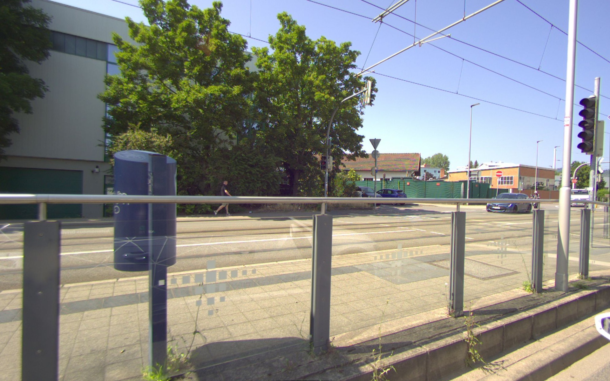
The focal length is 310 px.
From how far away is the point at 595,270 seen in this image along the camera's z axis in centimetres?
474

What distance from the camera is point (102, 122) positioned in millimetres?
15655

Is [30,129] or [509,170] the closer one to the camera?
[30,129]

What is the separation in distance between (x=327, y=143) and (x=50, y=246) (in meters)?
14.3

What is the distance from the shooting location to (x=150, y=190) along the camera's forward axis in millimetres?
1451

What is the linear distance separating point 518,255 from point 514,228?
19.5 ft

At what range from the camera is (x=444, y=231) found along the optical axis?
2.94 metres

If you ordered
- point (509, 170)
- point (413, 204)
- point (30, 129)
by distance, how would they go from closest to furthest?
point (30, 129)
point (413, 204)
point (509, 170)

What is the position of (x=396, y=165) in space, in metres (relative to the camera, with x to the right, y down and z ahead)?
(13.84, -4.05, 48.28)

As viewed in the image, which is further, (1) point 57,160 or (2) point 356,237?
(1) point 57,160

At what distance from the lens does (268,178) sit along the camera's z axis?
17.2 m

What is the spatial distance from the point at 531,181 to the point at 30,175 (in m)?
59.9

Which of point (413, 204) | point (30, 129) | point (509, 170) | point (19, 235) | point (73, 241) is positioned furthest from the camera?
point (509, 170)

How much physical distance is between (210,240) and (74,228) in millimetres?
5256

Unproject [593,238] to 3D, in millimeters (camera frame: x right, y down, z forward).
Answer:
(8855, 1371, 9678)

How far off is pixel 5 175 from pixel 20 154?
132 cm

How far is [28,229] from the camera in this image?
881 centimetres

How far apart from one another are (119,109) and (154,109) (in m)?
2.09

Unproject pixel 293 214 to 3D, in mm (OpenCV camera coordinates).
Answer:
(-691, 1028, 15775)

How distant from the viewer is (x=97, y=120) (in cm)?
1837

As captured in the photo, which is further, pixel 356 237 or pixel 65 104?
pixel 65 104

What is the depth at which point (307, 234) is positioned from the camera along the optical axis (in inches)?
316

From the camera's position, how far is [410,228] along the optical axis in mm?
9759
